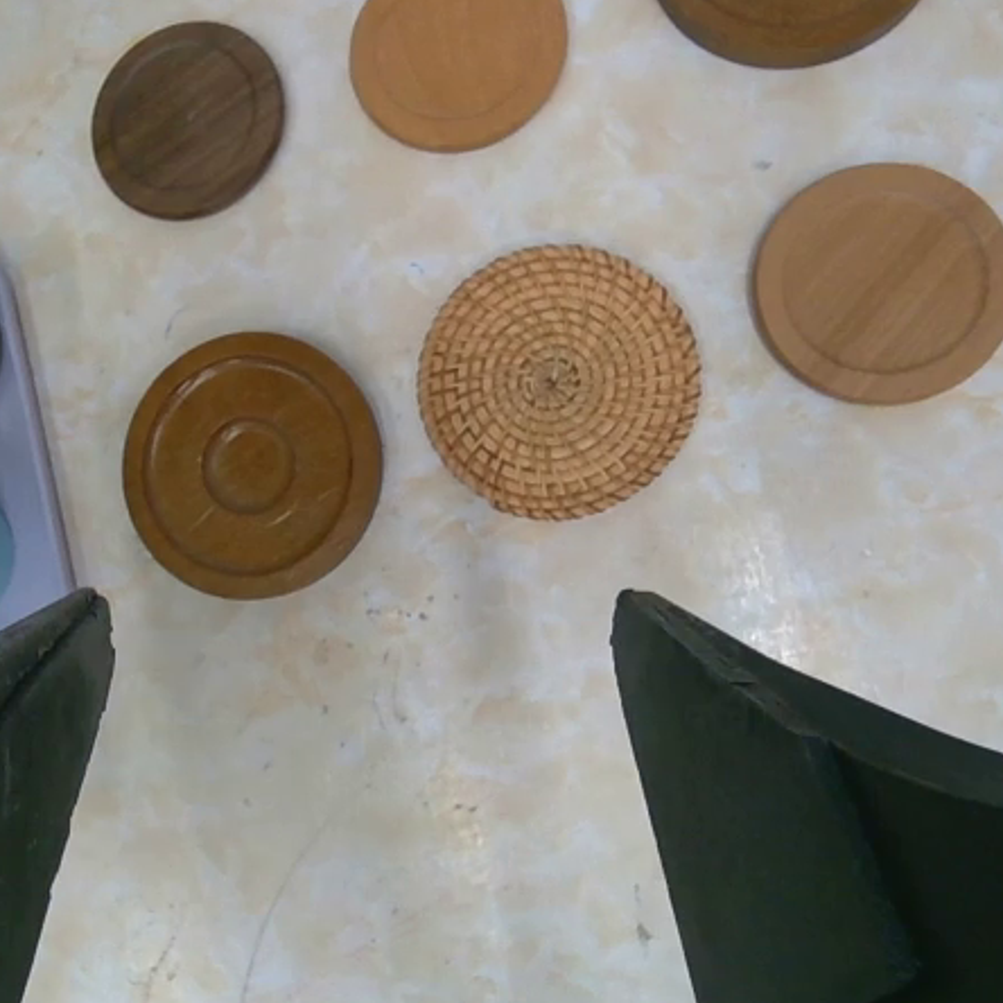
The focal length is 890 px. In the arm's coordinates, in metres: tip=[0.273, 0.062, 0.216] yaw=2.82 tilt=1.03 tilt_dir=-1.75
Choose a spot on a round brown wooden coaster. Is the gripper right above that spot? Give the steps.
Round brown wooden coaster: pixel (886, 278)
Where the gripper would land: (487, 608)
Gap right in the picture: about 0.148 m
Gap up in the picture: about 0.119 m
Picture right, in the arm's axes = (cos(yaw), sin(yaw)) = (cos(2.82), sin(2.82)) = (-0.949, 0.316)
Picture up, in the arm's axes = (-sin(yaw), cos(yaw)) = (-0.316, -0.949)
Move = gap right * picture right + gap up * picture up = 0.148 * (-0.949, 0.316) + 0.119 * (-0.316, -0.949) = (-0.178, -0.066) m
New position = tip + move = (0.273, 0.062) + (-0.178, -0.066) = (0.095, -0.004) m
Distance to move = sqrt((-0.178)^2 + (-0.066)^2) = 0.190 m
Lined up (within 0.02 m)? 0.190 >= 0.02, so no
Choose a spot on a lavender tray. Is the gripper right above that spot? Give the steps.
Lavender tray: pixel (7, 466)
Where the gripper would land: (487, 608)
Gap right in the picture: about -0.210 m
Gap up in the picture: about 0.061 m
Picture right, in the arm's axes = (cos(yaw), sin(yaw)) = (cos(2.82), sin(2.82)) = (-0.949, 0.316)
Picture up, in the arm's axes = (-sin(yaw), cos(yaw)) = (-0.316, -0.949)
Move = gap right * picture right + gap up * picture up = -0.210 * (-0.949, 0.316) + 0.061 * (-0.316, -0.949) = (0.180, -0.124) m
New position = tip + move = (0.273, 0.062) + (0.180, -0.124) = (0.453, -0.062) m
Distance to move = sqrt(0.180^2 + (-0.124)^2) = 0.219 m
Lined up (within 0.02 m)? 0.219 >= 0.02, so no
